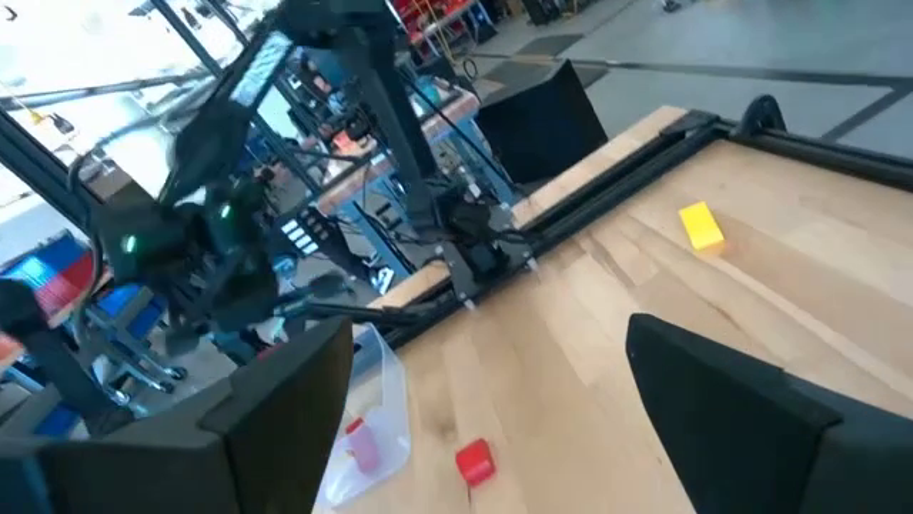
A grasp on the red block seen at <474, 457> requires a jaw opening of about 0.033 metres.
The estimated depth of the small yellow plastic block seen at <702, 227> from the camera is 0.500 metres.
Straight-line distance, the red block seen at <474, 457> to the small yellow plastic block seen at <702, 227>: 0.341 metres.
